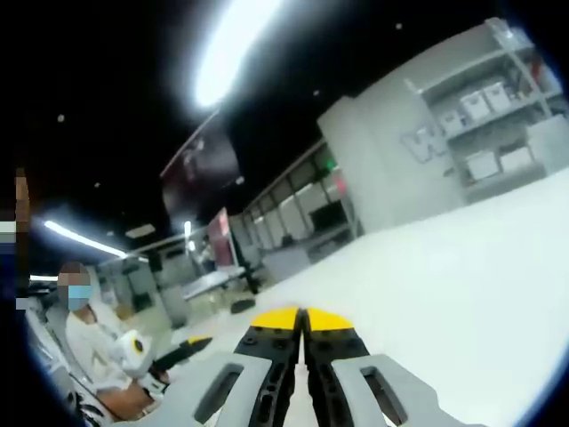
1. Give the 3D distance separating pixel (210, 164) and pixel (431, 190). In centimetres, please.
That's roughly 268.6 centimetres.
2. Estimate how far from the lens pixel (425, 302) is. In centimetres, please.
The camera is 25.7 centimetres from pixel (425, 302).
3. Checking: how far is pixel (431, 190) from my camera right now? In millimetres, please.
I'd estimate 2149 millimetres.
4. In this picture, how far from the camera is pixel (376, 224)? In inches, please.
It's 110.9 inches away.
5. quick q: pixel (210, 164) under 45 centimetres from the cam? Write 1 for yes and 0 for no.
0
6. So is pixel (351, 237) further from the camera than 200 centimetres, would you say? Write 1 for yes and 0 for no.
1
